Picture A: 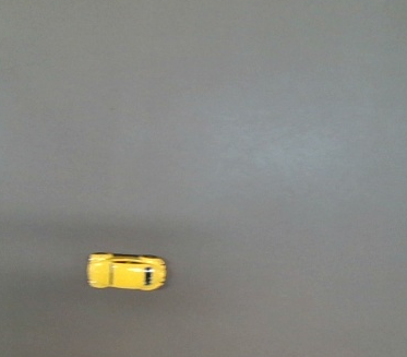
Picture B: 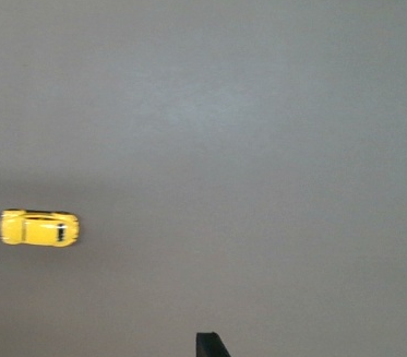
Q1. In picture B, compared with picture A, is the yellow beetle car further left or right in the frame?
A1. Left.

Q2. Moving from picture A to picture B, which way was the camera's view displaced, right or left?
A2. Right.

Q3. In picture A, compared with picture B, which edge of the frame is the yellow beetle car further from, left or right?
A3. Left.

